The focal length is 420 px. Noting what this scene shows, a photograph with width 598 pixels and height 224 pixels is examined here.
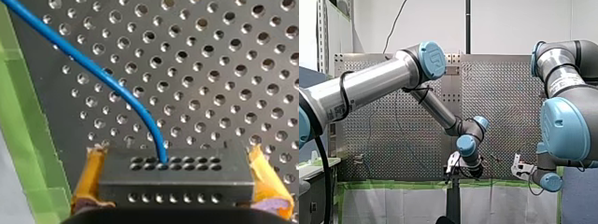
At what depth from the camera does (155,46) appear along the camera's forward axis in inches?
12.22

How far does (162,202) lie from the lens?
0.359 feet

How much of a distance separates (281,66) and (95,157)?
214 millimetres

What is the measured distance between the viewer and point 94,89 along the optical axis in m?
0.333

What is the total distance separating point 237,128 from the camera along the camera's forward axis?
0.329 meters

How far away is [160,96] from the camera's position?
327mm

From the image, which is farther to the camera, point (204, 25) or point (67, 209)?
point (67, 209)

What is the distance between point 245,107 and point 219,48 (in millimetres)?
52

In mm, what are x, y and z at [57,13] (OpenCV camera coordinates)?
(-67, -73, 311)

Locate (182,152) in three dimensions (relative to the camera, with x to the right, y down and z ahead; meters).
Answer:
(0.010, 0.012, 0.123)

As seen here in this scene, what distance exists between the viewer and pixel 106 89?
331mm

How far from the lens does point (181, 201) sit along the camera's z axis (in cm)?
10.9

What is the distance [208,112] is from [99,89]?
0.088 m

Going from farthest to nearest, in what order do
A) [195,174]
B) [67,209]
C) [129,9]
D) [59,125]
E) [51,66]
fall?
[67,209]
[59,125]
[51,66]
[129,9]
[195,174]

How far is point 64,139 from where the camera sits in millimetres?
357

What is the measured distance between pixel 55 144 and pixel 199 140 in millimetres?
123

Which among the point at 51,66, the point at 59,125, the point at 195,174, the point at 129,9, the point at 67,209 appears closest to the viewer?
the point at 195,174

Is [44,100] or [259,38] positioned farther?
[44,100]

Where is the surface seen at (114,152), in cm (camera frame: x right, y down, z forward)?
(-1.0, 1.2, 12.4)

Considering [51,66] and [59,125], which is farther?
[59,125]

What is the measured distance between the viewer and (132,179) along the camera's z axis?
0.361 ft

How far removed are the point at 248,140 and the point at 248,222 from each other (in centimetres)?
26.0
